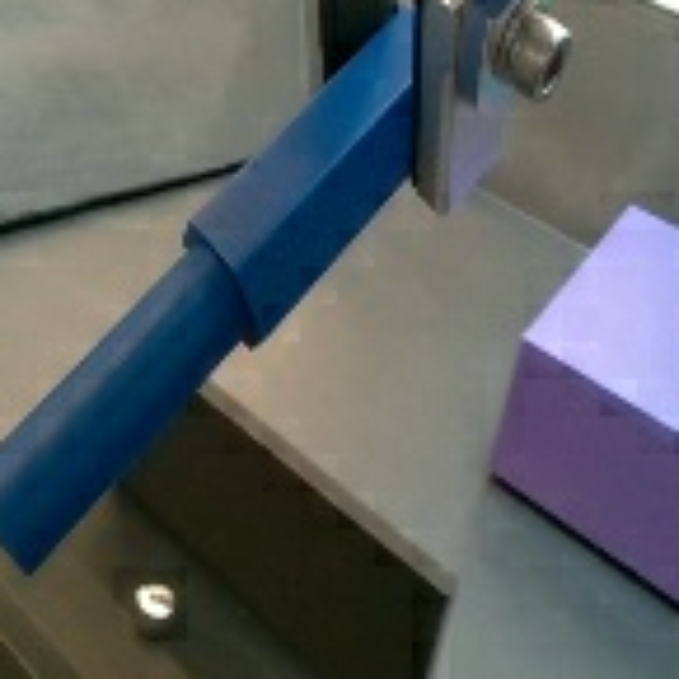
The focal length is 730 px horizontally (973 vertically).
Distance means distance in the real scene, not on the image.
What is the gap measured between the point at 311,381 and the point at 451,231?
217 mm

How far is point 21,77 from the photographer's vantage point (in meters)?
0.39

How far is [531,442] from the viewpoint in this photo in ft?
1.00

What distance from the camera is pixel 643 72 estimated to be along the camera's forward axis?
1.761 ft

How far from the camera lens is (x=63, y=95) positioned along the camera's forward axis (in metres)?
0.40

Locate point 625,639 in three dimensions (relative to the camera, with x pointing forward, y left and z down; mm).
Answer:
(273, -106, 83)

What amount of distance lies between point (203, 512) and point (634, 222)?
1.078ft

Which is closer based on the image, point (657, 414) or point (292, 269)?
point (292, 269)

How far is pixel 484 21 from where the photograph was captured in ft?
0.34

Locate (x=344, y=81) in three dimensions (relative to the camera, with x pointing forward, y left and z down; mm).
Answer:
(126, -1, -34)

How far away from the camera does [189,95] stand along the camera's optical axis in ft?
1.57

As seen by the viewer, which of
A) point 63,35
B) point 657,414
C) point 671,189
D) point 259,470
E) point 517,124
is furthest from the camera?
point 517,124

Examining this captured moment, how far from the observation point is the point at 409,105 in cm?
12.5

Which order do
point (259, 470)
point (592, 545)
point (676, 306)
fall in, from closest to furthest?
point (259, 470) < point (592, 545) < point (676, 306)

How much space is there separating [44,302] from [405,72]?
0.833 feet

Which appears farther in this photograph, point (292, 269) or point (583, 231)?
point (583, 231)

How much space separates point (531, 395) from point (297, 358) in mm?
113

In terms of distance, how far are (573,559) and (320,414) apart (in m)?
0.12

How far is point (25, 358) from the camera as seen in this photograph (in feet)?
0.99

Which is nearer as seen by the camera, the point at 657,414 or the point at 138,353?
the point at 138,353

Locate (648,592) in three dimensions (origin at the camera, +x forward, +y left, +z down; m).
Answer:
(0.295, -0.124, 0.076)

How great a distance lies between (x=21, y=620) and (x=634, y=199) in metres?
0.49

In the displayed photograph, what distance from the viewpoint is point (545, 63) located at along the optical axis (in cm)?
10.6
